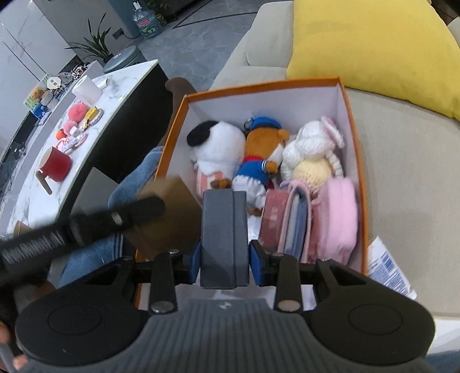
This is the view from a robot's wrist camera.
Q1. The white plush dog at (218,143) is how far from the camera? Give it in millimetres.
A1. It's 261 mm away.

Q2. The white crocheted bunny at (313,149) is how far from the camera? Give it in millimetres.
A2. It's 219 mm away.

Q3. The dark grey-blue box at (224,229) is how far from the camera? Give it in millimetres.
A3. It's 125 mm away.

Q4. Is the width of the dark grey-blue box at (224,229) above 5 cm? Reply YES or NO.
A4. NO

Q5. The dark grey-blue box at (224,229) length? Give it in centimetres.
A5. Approximately 6.2 cm.

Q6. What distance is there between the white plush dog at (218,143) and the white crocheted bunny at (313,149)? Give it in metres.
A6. Best guess: 0.115 m.

